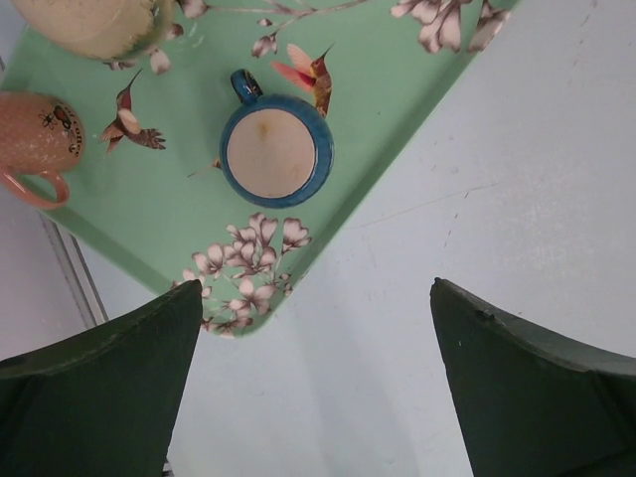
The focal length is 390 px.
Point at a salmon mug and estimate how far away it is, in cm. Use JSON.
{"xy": [41, 128], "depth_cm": 30.3}
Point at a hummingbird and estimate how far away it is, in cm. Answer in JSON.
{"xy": [310, 75], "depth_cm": 31.5}
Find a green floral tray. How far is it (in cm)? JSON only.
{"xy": [173, 226], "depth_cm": 35.9}
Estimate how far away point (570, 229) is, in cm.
32.9
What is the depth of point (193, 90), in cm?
32.7
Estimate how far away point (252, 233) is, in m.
0.353
